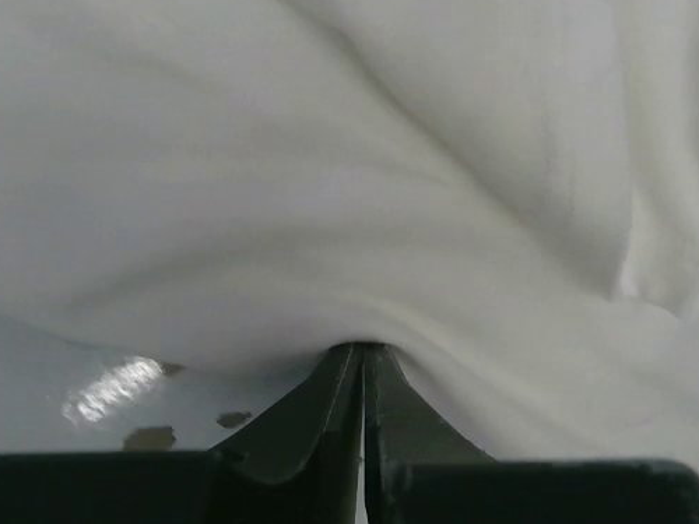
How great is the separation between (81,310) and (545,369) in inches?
5.26

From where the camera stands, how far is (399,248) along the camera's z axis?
5.73 inches

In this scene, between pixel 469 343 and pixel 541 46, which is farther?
pixel 469 343

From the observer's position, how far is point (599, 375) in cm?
17.2

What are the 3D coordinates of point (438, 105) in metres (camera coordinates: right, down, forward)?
(0.022, -0.039, 0.135)

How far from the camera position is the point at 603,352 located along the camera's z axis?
0.170 metres

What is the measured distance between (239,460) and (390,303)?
86mm

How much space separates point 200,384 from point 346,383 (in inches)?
2.15

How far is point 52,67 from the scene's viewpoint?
0.116 m

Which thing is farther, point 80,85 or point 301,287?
point 301,287

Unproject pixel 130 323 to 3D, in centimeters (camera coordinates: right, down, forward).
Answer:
(-5.2, 1.5, 13.5)

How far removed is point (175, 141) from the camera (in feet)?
0.410

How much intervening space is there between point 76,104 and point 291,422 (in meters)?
0.082

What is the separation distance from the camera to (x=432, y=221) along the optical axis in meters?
0.144

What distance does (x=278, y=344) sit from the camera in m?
0.146

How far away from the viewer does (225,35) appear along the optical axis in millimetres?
120

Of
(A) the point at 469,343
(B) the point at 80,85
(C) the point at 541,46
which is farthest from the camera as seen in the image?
(A) the point at 469,343

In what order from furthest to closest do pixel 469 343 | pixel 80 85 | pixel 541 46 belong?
pixel 469 343 → pixel 541 46 → pixel 80 85

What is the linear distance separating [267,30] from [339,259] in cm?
5.7

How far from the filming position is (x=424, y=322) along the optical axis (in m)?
0.155

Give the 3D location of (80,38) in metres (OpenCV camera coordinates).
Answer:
(-0.055, -0.046, 0.115)

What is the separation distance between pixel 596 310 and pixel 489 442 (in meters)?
0.054

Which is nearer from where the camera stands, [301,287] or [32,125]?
[32,125]
